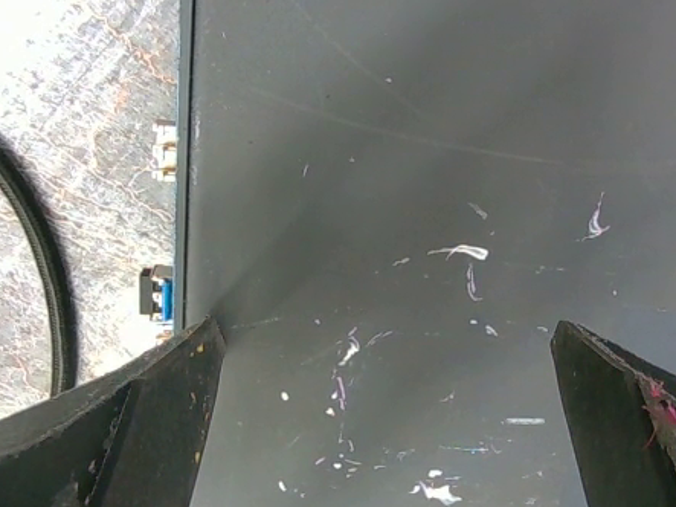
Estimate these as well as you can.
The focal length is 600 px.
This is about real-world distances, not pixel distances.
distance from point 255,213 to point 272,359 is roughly forty-one millimetres
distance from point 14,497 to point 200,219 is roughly eighty-four millimetres
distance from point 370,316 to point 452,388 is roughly thirty-six millimetres
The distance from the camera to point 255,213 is one hundred forty-eight millimetres.
